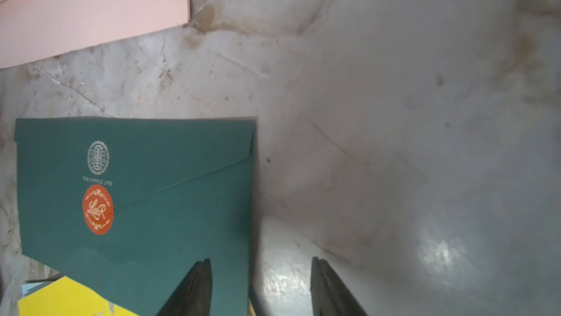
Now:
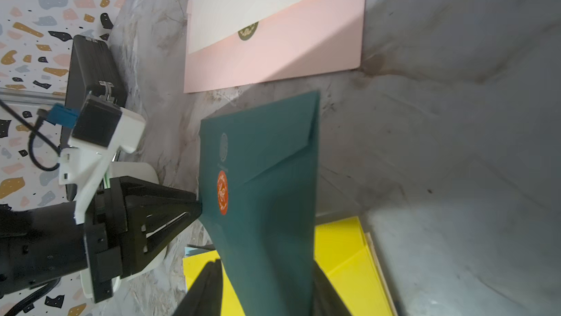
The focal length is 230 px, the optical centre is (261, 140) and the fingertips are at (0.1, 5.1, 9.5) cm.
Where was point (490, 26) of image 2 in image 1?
out of view
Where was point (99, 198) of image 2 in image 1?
out of view
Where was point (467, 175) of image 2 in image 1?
[298, 137]
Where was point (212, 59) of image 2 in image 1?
[17, 19]
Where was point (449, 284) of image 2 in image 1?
[292, 255]
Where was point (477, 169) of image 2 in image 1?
[305, 129]
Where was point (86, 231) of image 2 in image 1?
out of view
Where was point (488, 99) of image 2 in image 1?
[308, 52]
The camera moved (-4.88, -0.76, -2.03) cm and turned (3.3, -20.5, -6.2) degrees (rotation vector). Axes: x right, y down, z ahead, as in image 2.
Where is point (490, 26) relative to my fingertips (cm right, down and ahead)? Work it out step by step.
Same point in image 1: out of view, so can't triangulate
Estimated depth: about 10.6 cm
Right of the camera: about 10.6 cm
Down from the camera: about -4.9 cm
From the fingertips = (right, down, depth) - fingertips = (10.6, -4.9, 10.6) - (0.1, 5.1, 9.5) = (10.5, -10.0, 1.1) cm
Is that point where the fingertips would close? no
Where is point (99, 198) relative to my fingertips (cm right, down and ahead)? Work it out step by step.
Same point in image 1: out of view, so can't triangulate
Estimated depth: about 19.2 cm
Right of the camera: about -13.5 cm
Down from the camera: about 4.5 cm
From the fingertips = (right, down, depth) - fingertips = (-13.5, 4.5, 19.2) - (0.1, 5.1, 9.5) = (-13.6, -0.6, 9.7) cm
Is that point where the fingertips would close? no
